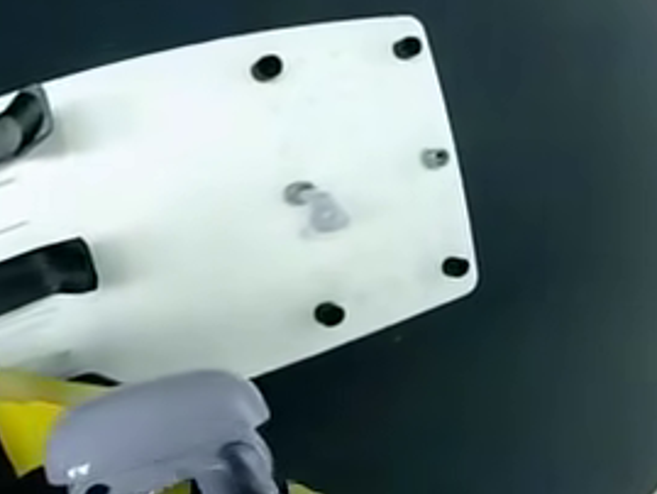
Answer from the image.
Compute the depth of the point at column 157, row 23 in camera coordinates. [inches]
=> Around 8.5 inches.
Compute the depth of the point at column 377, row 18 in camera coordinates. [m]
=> Somewhere near 0.263 meters.
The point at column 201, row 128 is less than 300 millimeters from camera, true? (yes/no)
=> yes
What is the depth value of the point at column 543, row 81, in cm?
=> Its depth is about 32.0 centimeters.
